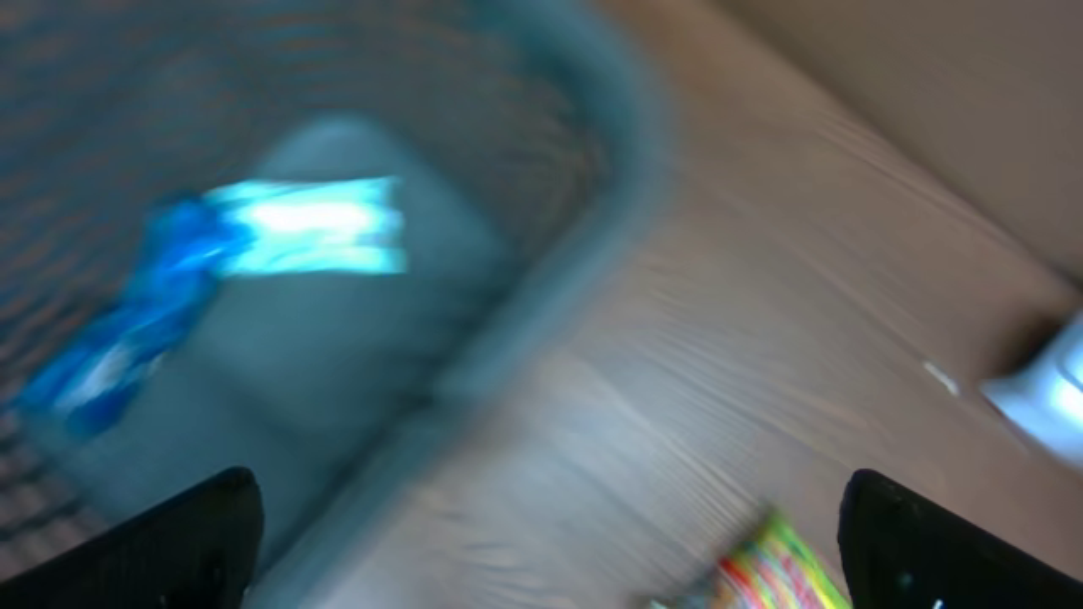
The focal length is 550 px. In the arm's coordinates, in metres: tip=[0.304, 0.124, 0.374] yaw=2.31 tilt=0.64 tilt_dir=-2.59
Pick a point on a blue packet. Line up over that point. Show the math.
Blue packet: pixel (85, 386)
Where the gripper would land: (481, 422)
Gap right in the image: about -0.288 m
Gap up in the image: about 0.026 m
Image right, in the arm's axes = (cos(yaw), sin(yaw)) = (cos(2.31), sin(2.31)) = (-0.674, 0.739)
Image up, in the arm's axes = (-sin(yaw), cos(yaw)) = (-0.739, -0.674)
Move = gap right * image right + gap up * image up = -0.288 * (-0.674, 0.739) + 0.026 * (-0.739, -0.674) = (0.175, -0.230) m
Goal = tip + move = (0.304, 0.124) + (0.175, -0.230) = (0.479, -0.106) m
Distance to move = sqrt(0.175^2 + (-0.230)^2) = 0.289 m
Already lined up (within 0.02 m)? 0.289 >= 0.02, so no
